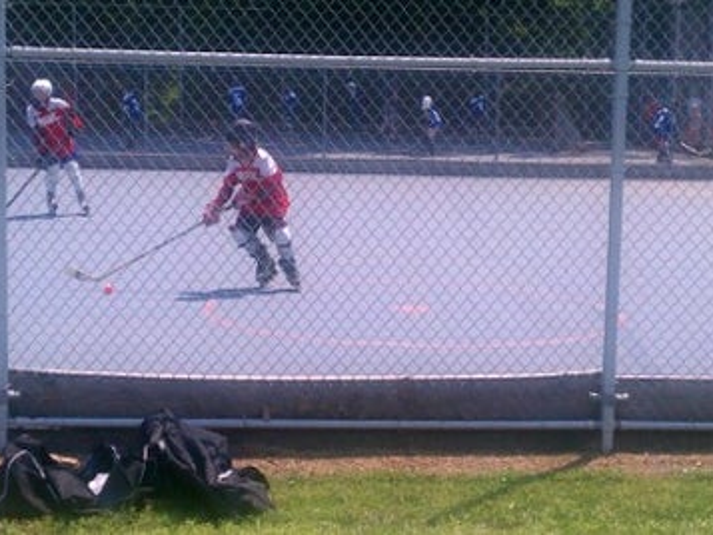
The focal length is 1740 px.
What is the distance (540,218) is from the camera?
18.9m

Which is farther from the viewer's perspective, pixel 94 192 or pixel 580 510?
pixel 94 192

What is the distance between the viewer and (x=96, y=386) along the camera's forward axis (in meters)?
7.46

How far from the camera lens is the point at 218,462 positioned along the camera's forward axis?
6.70 m

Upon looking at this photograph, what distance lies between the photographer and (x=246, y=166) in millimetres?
12478

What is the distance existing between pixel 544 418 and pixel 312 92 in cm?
756

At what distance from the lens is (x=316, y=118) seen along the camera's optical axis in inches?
583

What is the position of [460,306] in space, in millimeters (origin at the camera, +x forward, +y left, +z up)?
(12459, -743, -279)

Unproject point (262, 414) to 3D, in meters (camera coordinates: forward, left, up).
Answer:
(7.55, 0.41, -0.64)

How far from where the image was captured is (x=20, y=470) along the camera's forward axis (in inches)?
252

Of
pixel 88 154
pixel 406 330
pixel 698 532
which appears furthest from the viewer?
pixel 88 154

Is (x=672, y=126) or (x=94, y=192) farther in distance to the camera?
(x=94, y=192)

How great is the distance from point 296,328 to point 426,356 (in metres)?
1.39

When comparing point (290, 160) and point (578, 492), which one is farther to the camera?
point (290, 160)

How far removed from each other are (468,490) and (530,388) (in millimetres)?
833

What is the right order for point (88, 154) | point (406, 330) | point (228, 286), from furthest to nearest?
point (88, 154)
point (228, 286)
point (406, 330)

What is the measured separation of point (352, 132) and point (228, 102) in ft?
3.95

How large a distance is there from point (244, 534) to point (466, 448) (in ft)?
5.38

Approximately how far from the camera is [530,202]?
743 inches

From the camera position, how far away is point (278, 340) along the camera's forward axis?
10806 millimetres

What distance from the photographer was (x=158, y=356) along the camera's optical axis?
9.76m

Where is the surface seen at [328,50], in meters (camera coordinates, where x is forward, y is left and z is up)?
(15.75, 0.25, 1.96)

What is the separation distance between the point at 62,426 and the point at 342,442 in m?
1.21
